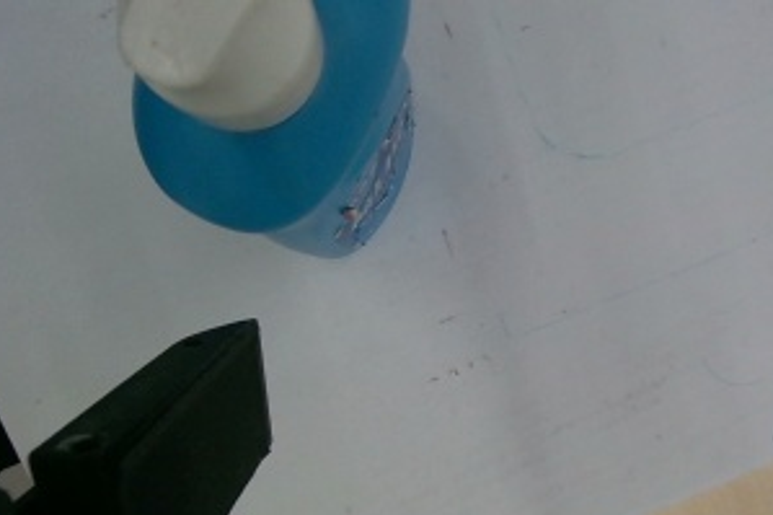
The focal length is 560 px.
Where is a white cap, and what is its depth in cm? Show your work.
Pixel: (228, 55)
Edges: (127, 64), (321, 64)
Size in the image = 321 - 127 = 194 px
Actual size ≈ 3.3 cm
Distance = focal length × actual size / size in the image = 560 × 3.3 / 194 = 9.5 cm
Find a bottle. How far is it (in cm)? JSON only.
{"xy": [272, 94], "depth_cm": 10.1}
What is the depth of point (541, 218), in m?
0.30
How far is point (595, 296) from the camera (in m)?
0.30
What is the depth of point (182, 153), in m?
0.12
